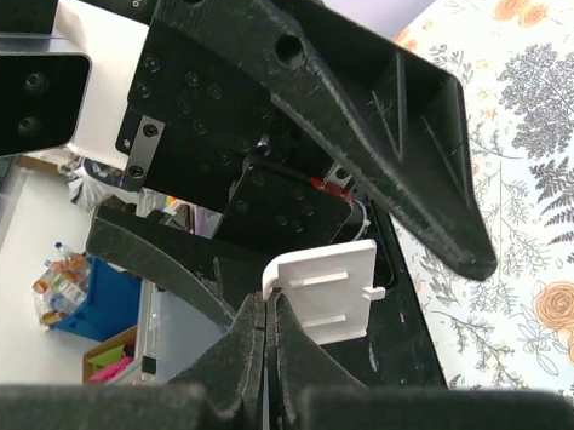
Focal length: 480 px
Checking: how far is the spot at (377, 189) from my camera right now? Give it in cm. 12.6 cm.
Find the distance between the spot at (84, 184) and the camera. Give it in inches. 54.1 in.
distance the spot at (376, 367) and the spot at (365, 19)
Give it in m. 0.497 m.
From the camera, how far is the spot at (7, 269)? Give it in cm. 230.8 cm.
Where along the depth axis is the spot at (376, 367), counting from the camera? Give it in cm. 47.8 cm.
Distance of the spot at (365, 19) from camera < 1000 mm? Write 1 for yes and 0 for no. 1
